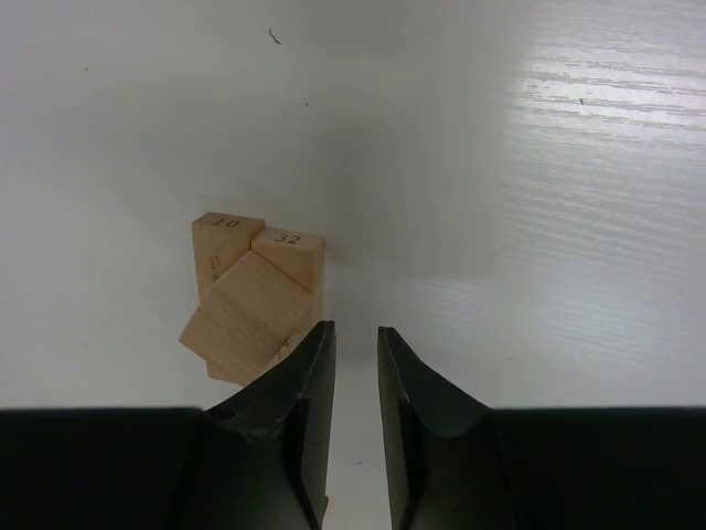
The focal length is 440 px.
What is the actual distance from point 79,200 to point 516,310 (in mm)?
188

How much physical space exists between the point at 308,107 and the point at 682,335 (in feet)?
0.510

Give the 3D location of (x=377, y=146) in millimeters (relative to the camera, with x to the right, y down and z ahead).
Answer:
(6, -43, 149)

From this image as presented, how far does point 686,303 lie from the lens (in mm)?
149

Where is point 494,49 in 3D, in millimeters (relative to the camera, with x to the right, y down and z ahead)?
(40, -67, 130)

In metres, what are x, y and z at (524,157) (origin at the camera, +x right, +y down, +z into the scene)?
(0.053, -0.037, 0.141)

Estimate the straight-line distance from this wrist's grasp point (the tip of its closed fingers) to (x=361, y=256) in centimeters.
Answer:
3.3

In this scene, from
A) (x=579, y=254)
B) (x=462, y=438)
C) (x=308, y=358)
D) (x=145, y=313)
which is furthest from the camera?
(x=145, y=313)

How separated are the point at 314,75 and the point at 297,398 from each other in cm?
10.8

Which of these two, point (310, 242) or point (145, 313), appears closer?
point (310, 242)

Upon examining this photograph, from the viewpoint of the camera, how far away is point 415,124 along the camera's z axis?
14.4cm

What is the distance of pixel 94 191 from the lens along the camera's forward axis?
0.183 metres

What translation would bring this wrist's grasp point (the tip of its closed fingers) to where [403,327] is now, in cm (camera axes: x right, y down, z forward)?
(2.0, 0.2, 2.9)

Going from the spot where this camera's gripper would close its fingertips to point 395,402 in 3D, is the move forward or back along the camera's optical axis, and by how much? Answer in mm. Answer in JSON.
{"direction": "back", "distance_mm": 53}

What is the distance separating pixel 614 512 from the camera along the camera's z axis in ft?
0.096

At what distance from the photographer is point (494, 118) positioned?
0.452ft

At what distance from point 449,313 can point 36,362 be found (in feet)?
0.754

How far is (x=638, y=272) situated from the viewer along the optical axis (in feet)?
0.486

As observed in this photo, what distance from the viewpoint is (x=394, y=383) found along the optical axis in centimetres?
10.0

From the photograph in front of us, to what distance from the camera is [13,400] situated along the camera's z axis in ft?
0.854

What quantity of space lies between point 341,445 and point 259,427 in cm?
16.6

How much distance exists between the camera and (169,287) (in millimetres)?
196

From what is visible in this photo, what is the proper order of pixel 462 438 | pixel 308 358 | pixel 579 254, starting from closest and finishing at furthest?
1. pixel 462 438
2. pixel 308 358
3. pixel 579 254

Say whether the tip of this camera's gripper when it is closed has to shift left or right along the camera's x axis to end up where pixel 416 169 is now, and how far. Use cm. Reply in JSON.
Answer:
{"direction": "right", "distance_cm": 2.2}

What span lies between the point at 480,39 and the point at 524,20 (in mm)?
13

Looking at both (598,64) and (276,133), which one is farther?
(276,133)

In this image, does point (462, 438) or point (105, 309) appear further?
point (105, 309)
